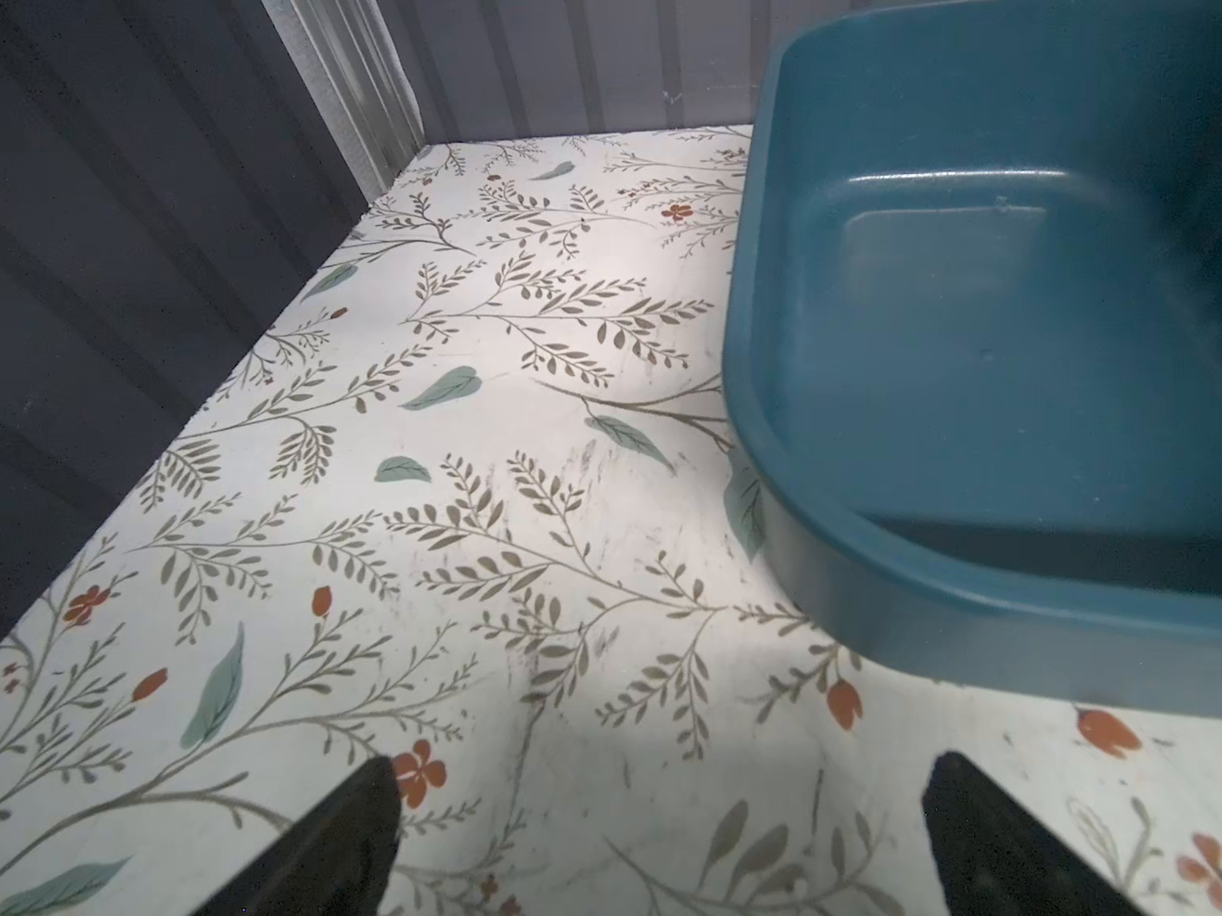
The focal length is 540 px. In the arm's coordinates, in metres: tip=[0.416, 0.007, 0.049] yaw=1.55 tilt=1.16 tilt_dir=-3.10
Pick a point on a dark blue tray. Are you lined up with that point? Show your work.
Dark blue tray: at (1078, 330)
Going straight down, the gripper lands at: (678, 826)
Offset right in the picture: about 0.145 m
Offset up in the picture: about 0.135 m
Picture right, in the arm's axes = (cos(yaw), sin(yaw)) = (cos(1.55), sin(1.55)) = (0.021, 1.000)
Picture up, in the arm's axes = (-sin(yaw), cos(yaw)) = (-1.000, 0.021)
Move = offset right * picture right + offset up * picture up = 0.145 * (0.021, 1.000) + 0.135 * (-1.000, 0.021) = (-0.132, 0.148) m
Target = tip + move = (0.416, 0.007) + (-0.132, 0.148) = (0.284, 0.155) m
Length of the move = sqrt((-0.132)^2 + 0.148^2) = 0.198 m
Lined up (within 0.02 m)? 0.198 >= 0.02, so no
